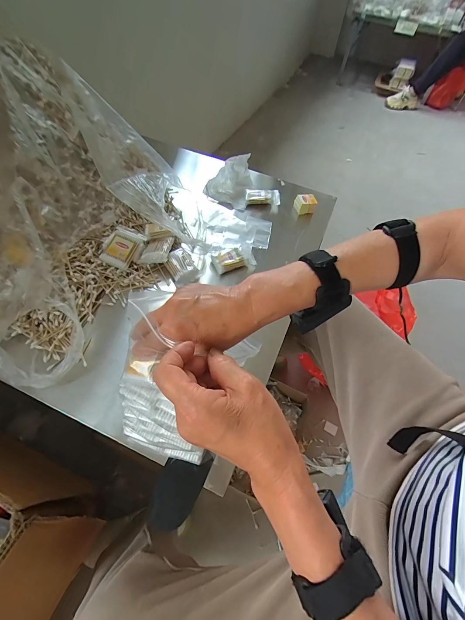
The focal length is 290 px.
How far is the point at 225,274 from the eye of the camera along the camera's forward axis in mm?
631

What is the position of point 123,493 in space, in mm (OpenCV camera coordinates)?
(-294, 494, 786)

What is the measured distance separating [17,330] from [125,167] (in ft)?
1.444

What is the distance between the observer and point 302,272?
11.43 inches

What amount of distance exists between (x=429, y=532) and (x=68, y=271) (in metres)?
0.637

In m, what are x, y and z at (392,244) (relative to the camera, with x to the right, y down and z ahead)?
(0.156, -0.064, 0.285)

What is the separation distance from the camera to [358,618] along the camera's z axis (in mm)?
195

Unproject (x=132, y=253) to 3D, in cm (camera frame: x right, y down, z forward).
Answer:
(-20.4, -11.6, 59.8)

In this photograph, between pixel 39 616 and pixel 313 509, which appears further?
pixel 39 616

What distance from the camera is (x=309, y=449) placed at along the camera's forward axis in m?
0.878

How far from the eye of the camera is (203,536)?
705mm

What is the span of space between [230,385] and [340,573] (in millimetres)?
146

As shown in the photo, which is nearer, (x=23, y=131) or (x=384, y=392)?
(x=384, y=392)

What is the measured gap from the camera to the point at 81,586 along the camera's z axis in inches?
28.77

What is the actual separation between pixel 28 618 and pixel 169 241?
0.759 m

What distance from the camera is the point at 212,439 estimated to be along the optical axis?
0.224m

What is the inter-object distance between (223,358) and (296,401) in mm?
765

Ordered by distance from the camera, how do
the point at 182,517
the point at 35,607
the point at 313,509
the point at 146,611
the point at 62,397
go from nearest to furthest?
the point at 313,509 → the point at 146,611 → the point at 182,517 → the point at 62,397 → the point at 35,607

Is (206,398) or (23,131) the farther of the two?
(23,131)

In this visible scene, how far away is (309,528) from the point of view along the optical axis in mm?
208

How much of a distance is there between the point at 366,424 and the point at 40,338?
21.76 inches

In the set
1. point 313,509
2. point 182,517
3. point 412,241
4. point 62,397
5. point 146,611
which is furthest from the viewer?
point 62,397

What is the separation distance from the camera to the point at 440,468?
31.0cm
